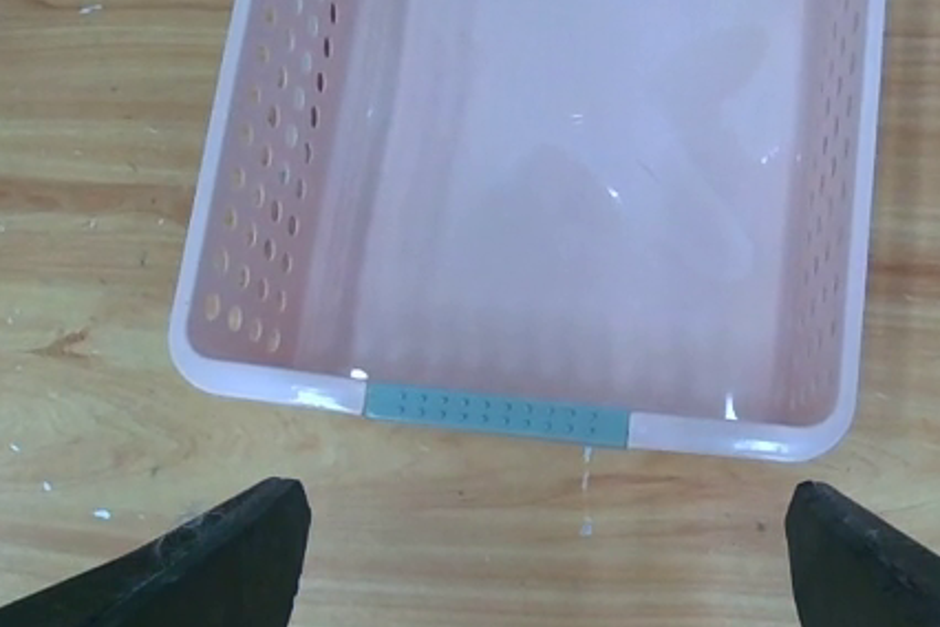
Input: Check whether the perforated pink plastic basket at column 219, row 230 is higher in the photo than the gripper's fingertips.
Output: Yes.
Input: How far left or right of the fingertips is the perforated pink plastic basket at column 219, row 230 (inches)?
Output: Left: 4.4 inches.
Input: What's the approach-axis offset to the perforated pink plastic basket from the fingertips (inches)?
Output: 6.0 inches.
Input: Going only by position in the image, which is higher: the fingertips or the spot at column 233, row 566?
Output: The fingertips.
